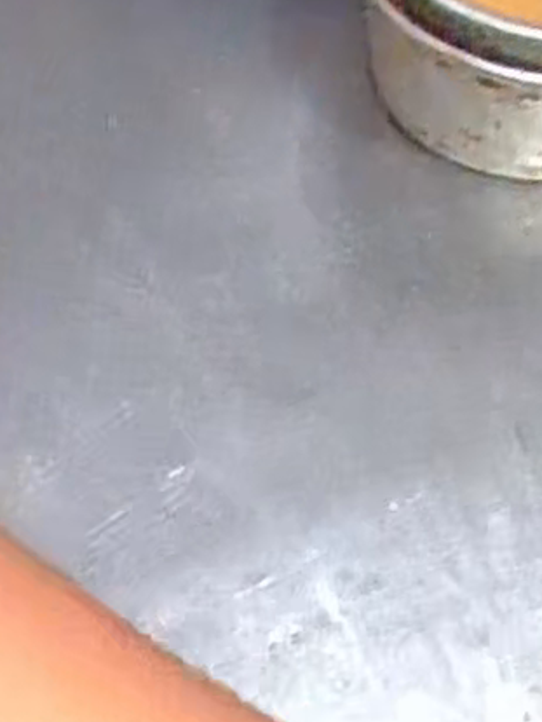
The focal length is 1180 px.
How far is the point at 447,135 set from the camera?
0.512 m

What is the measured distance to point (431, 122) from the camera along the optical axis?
510 millimetres

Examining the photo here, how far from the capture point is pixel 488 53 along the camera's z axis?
0.457 metres

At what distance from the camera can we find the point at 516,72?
46.2cm

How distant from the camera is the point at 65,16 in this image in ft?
2.385

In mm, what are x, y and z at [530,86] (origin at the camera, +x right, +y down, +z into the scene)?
(102, -107, 467)

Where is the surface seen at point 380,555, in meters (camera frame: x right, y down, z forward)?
(0.041, 0.073, 0.437)

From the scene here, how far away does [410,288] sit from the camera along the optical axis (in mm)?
550

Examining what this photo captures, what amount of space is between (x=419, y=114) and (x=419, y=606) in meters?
0.212

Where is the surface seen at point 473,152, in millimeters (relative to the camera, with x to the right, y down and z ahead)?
(88, -90, 515)

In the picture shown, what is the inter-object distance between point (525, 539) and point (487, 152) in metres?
0.172

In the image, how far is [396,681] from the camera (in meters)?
0.402

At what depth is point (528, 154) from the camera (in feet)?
1.656

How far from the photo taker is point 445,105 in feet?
1.621
